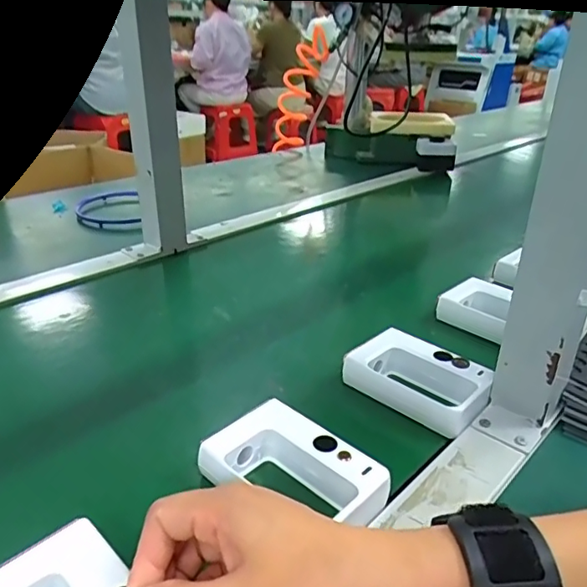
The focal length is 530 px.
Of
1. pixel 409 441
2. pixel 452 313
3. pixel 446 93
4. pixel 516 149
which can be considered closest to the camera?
pixel 409 441

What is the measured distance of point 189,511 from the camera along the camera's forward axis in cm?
22.3

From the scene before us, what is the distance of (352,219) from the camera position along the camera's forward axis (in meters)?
0.981

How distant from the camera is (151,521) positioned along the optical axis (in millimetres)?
227

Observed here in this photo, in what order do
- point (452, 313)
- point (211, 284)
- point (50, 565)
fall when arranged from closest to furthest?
1. point (50, 565)
2. point (452, 313)
3. point (211, 284)

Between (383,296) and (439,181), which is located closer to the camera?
(439,181)

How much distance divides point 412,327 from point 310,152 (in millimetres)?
395

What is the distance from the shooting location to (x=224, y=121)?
2.163 m

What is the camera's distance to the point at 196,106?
218.8 centimetres

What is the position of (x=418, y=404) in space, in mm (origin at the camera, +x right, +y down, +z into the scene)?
(86, 76, 361)

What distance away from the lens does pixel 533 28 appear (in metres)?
1.544

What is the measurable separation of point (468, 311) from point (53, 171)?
1138 millimetres

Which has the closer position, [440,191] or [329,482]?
[329,482]

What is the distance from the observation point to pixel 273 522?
8.13 inches

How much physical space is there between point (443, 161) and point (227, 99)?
1.400 meters

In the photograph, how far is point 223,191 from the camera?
30.63 inches

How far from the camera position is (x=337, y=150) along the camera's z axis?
971 mm

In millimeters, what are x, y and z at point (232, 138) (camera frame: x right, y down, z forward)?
(-263, -664, 2260)

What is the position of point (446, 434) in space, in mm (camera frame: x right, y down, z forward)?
(103, 95, 355)

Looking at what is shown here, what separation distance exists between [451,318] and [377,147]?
52.1cm

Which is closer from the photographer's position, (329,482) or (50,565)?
(50,565)

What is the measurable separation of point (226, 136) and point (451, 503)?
212.6 cm

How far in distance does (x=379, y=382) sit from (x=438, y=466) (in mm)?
73
